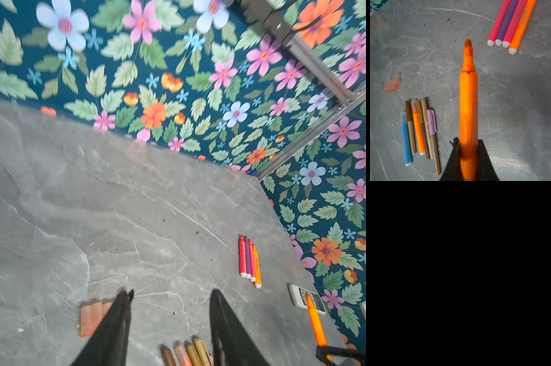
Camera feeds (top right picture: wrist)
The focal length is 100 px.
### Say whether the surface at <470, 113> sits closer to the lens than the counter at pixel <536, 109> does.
Yes.

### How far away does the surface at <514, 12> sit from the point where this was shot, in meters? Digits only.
0.181

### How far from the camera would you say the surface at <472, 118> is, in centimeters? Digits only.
7.1

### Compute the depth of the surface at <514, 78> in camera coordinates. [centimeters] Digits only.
18.1

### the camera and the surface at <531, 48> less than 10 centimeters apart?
No.

